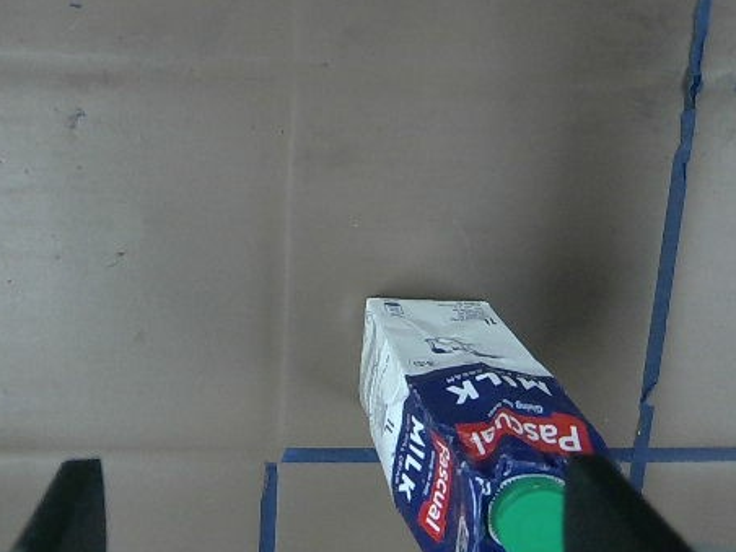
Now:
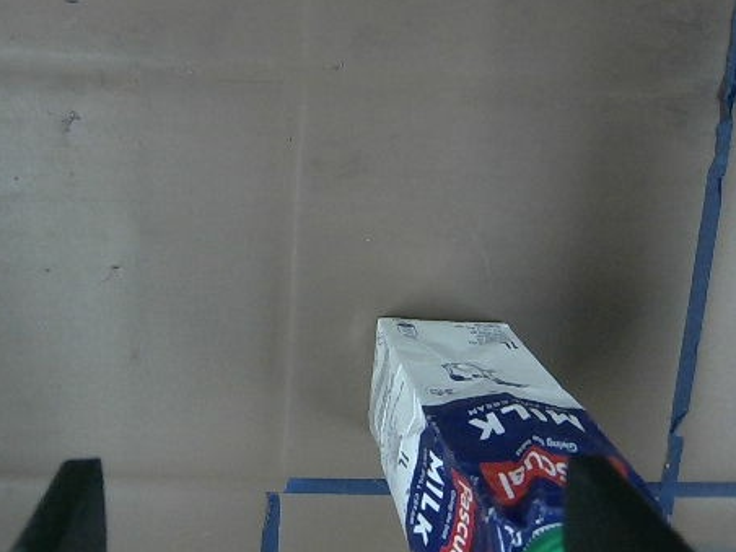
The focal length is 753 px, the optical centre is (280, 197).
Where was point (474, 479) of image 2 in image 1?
[450, 438]
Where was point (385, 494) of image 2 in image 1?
[375, 461]
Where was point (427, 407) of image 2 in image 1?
[409, 377]
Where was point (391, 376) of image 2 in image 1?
[378, 351]
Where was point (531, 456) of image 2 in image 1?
[501, 417]
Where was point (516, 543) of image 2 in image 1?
[486, 492]
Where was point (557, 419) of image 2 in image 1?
[526, 385]
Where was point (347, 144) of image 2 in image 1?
[336, 136]
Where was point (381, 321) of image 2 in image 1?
[370, 301]
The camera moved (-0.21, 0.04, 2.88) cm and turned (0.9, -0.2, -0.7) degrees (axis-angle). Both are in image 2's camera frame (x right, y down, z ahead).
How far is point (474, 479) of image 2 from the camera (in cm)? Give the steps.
Match in image 1: (450, 438)
Lens distortion: small
With the camera's turn undone = (450, 438) rotated by (-0.9, 0.2, 0.7) degrees = (451, 453)
Parallax in y = 453 - 479 = -26 px
Pixels from centre = 453 - 197 = 256 px
Depth = (focal length · move down - pixels from centre · move ahead) / parallax = (753 · 0.04 - 256 · 2.88) / (-26) = (30.12 - 737.28) / (-26) = -707.16 / (-26) = 27.2 cm
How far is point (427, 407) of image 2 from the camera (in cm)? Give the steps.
Match in image 1: (409, 377)
Lens distortion: small
With the camera's turn undone = (409, 377) rotated by (-0.9, 0.2, 0.7) degrees = (410, 391)
Parallax in x = 410 - 427 = -17 px
Pixels from centre = 410 - 280 = 130 px
Depth = (focal length · move right - pixels from centre · move ahead) / parallax = (753 · (-0.21) - 130 · 2.88) / (-17) = (-158.13 - 374.4) / (-17) = -532.53 / (-17) = 31.3 cm
